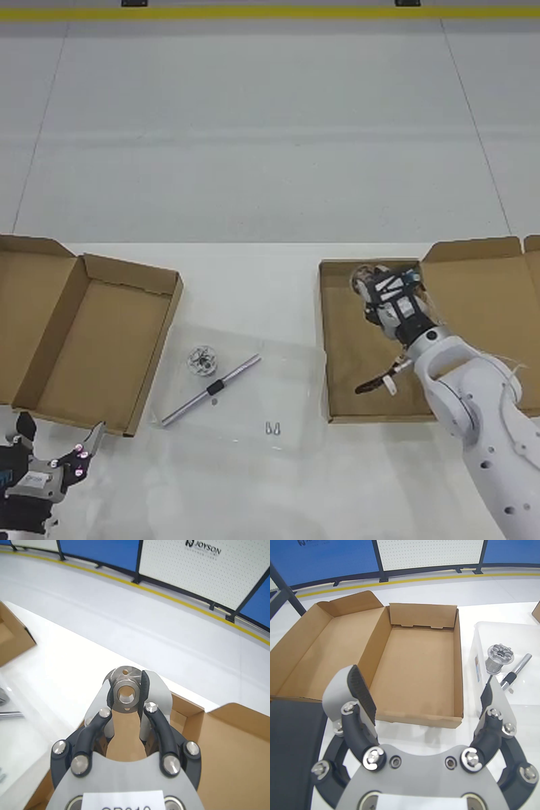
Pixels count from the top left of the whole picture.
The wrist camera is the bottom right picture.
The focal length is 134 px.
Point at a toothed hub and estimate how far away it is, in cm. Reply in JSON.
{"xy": [499, 657], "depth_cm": 29.1}
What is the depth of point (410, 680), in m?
0.333
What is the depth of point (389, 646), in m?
0.398
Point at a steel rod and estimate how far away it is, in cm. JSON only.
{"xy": [517, 669], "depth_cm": 31.9}
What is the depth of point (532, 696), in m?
0.290
